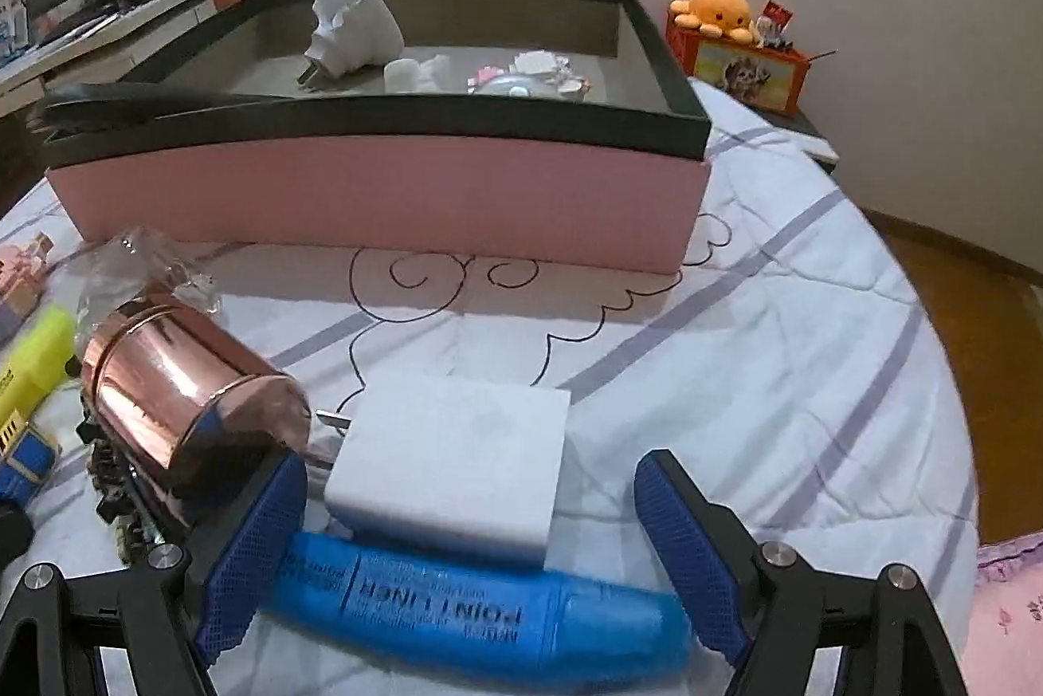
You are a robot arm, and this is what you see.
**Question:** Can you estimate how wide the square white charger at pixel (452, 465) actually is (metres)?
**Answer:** 0.046 metres

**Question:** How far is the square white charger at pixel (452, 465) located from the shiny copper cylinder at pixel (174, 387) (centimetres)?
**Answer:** 6.2 centimetres

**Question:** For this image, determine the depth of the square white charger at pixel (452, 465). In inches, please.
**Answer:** 3.9 inches

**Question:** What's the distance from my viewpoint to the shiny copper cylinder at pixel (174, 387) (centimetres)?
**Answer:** 9.1 centimetres

